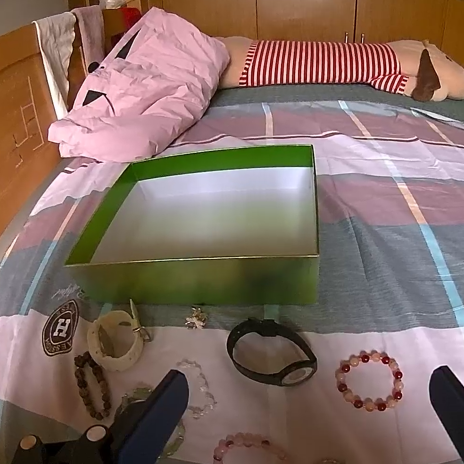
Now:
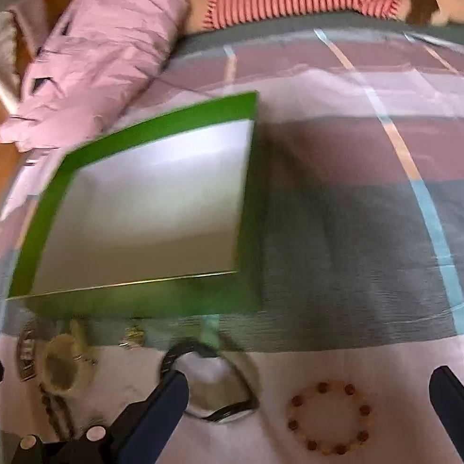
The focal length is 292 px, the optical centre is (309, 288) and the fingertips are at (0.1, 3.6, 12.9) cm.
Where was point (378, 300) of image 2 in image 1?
[401, 299]
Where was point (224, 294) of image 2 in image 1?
[289, 285]
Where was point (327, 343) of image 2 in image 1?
[365, 327]
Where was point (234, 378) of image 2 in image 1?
[292, 350]
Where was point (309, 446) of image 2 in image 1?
[355, 404]
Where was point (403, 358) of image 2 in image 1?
[422, 338]
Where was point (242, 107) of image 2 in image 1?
[297, 155]
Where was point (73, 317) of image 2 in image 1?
[129, 299]
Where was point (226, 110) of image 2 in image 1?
[282, 155]
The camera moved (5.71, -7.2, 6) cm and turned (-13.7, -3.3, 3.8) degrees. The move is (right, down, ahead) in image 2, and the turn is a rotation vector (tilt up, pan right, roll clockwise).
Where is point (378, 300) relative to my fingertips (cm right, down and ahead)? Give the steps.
In image 1: (401, 299)
Lens distortion: small
Without the rotation = (401, 299) rotated by (13.7, 3.3, -3.8) degrees = (420, 221)
Disparity in y = 221 - 300 = -79 px
Pixels from centre = 221 - 288 = -67 px
Depth = (focal length × move down - pixels from centre × move ahead) / disparity = (292 × (-7.2) - (-67) × 6) / (-79) = (-2102.4 - (-402)) / (-79) = -1700.4 / (-79) = 21.5 cm
Right of the camera = (x - centre x) × depth / focal length = (378 - 309) × 21.5 / 292 = 5.1 cm
Down from the camera = (y - centre y) × depth / focal length = (300 - 288) × 21.5 / 292 = 0.9 cm
From the fingertips = (right, down, depth) - fingertips = (5.1, 0.9, 21.5) - (0.1, 3.6, 12.9) = (5.0, -2.7, 8.6) cm
Would closing now pinch that exact spot? no
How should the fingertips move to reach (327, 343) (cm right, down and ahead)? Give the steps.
In image 1: (365, 327)
Lens distortion: small
Without the rotation = (365, 327) rotated by (13.7, 3.3, -3.8) degrees = (383, 252)
Disparity in y = 252 - 343 = -91 px
Pixels from centre = 252 - 288 = -36 px
Depth = (focal length × move down - pixels from centre × move ahead) / disparity = (292 × (-7.2) - (-36) × 6) / (-91) = (-2102.4 - (-216)) / (-91) = -1886.4 / (-91) = 20.7 cm
Right of the camera = (x - centre x) × depth / focal length = (327 - 309) × 20.7 / 292 = 1.3 cm
Down from the camera = (y - centre y) × depth / focal length = (343 - 288) × 20.7 / 292 = 3.9 cm
From the fingertips = (right, down, depth) - fingertips = (1.3, 3.9, 20.7) - (0.1, 3.6, 12.9) = (1.2, 0.3, 7.8) cm
Would closing now pinch that exact spot? no
